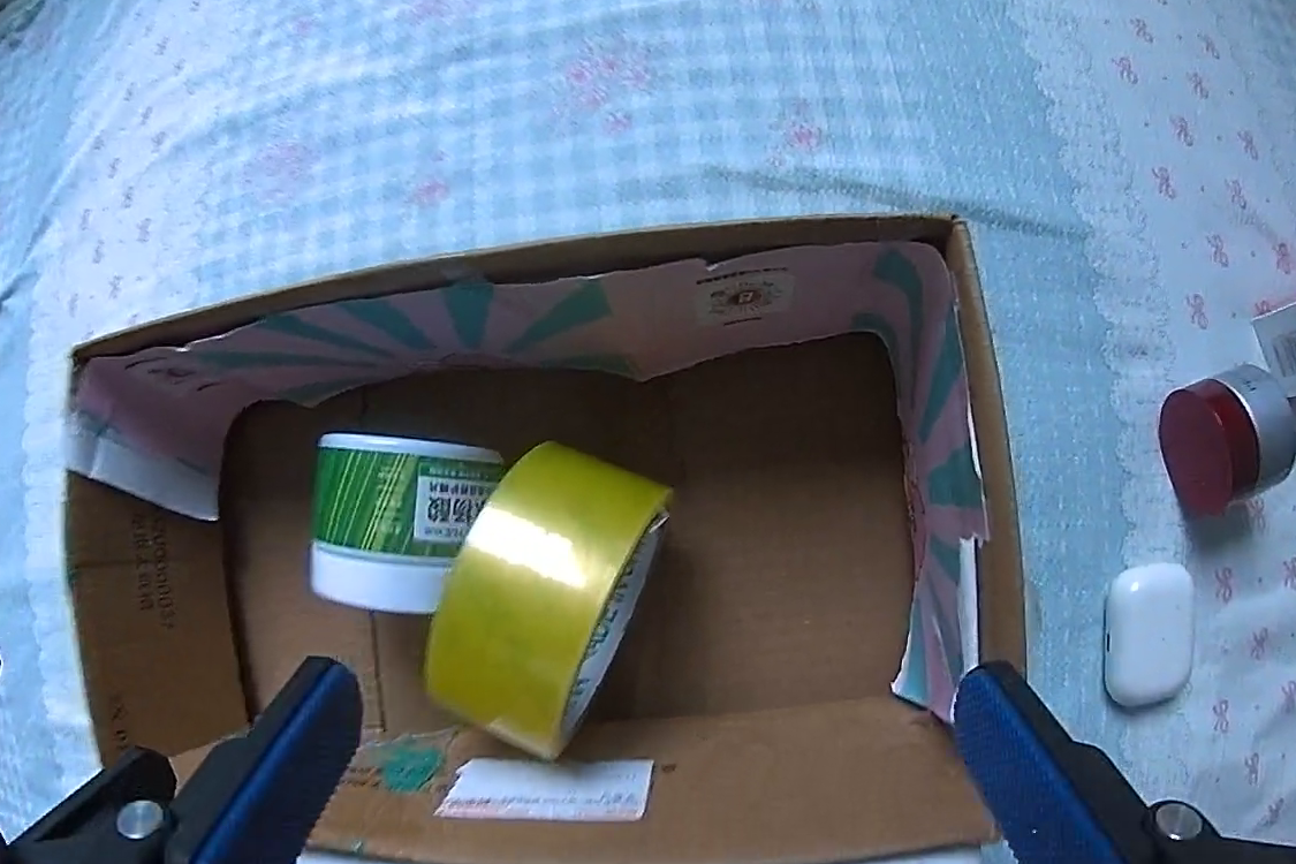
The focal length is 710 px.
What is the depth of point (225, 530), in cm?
28.2
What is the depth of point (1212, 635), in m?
0.225
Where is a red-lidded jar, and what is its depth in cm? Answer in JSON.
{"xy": [1222, 440], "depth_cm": 19.3}
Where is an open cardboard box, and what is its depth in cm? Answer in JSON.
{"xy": [997, 482], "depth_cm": 15.5}
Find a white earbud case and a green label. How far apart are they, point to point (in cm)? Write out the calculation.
White earbud case: at (1147, 630), depth ≈ 22.0 cm
Green label: at (387, 521), depth ≈ 21.2 cm
Difference across the image ≈ 28.0 cm
Depth difference = 22.0 - 21.2 = 0.8 cm
Distance = √(difference across the image² + depth difference²) = √(28.0² + 0.8²) = 28.0 cm
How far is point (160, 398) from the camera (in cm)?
23.6
